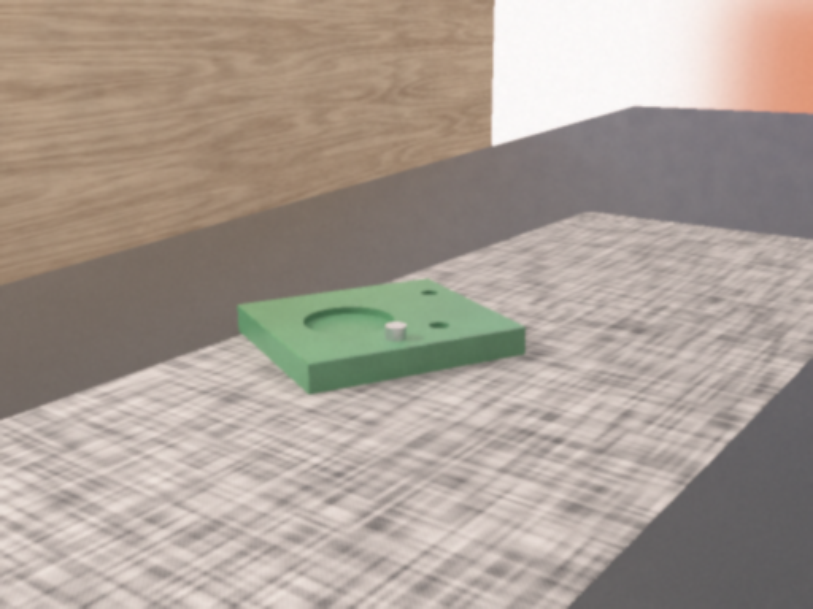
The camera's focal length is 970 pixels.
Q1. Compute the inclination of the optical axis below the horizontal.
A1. Approximately 17 deg

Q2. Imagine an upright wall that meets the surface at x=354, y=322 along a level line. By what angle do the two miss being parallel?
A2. Approximately 90 deg

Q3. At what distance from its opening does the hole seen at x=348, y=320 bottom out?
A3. Approximately 0.4 cm

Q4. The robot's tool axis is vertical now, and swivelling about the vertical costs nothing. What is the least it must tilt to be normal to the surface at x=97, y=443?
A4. Approximately 0 deg

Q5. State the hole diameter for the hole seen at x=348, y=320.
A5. Approximately 4.3 cm

